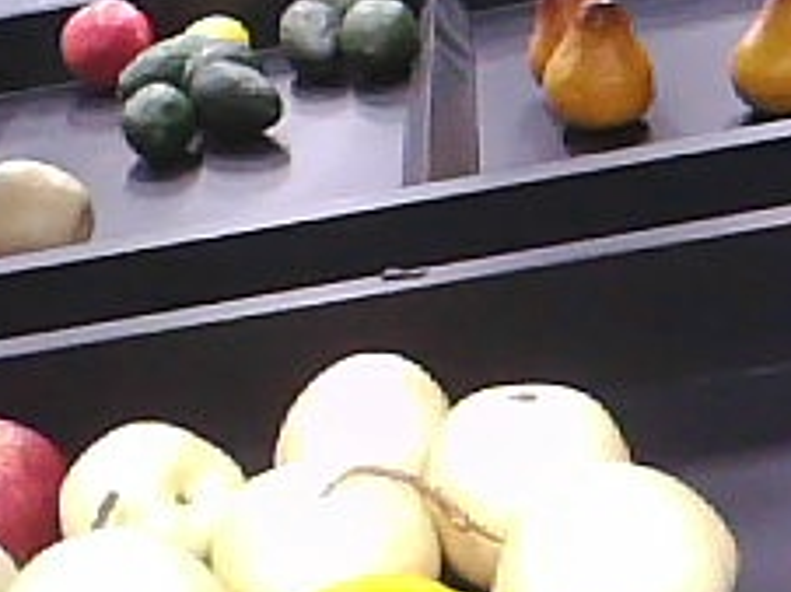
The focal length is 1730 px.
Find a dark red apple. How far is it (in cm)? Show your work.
Location: (110, 29)
Edges: (74, 71), (131, 5)
Span in the image = √((131 - 74)² + (71 - 5)²) = 87 px
Real span ≈ 7.8 cm
Depth = focal length · real span / span in the image = 1730 · 7.8 / 87 = 155.1 cm
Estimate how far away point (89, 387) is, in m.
0.82
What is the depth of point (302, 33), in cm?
143.3
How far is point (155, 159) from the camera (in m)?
1.29
